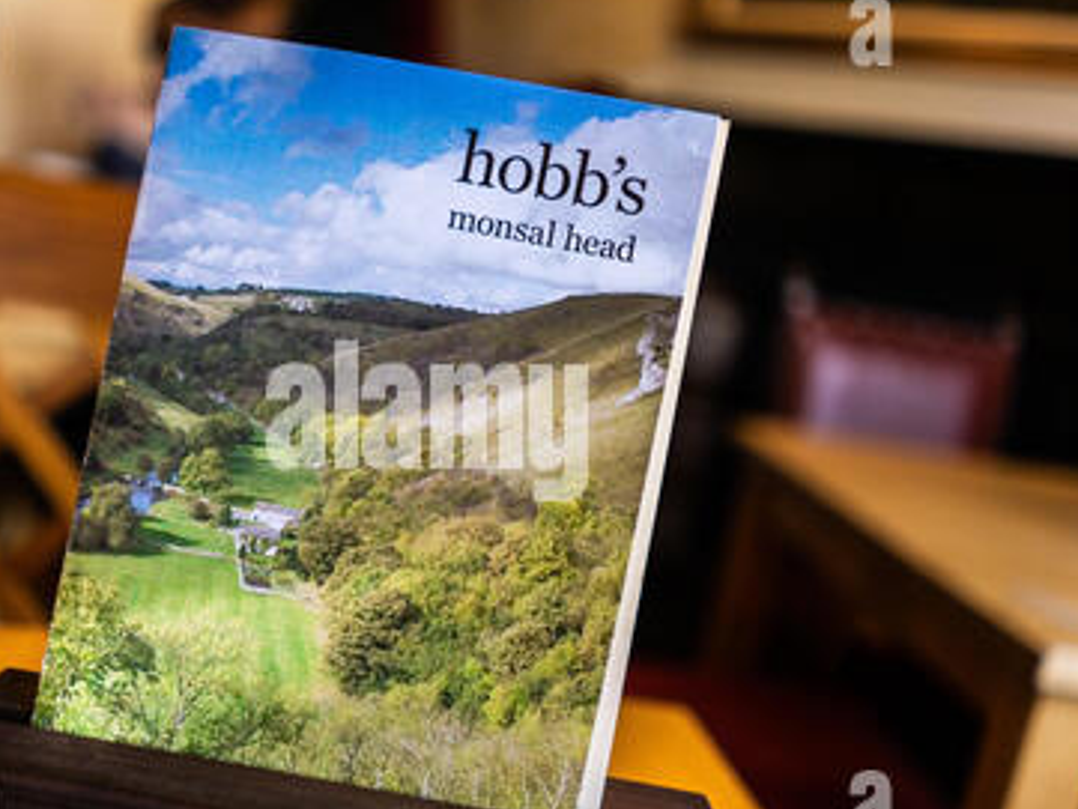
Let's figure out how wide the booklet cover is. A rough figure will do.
About 150 millimetres.

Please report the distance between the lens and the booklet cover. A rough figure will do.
About 486 millimetres.

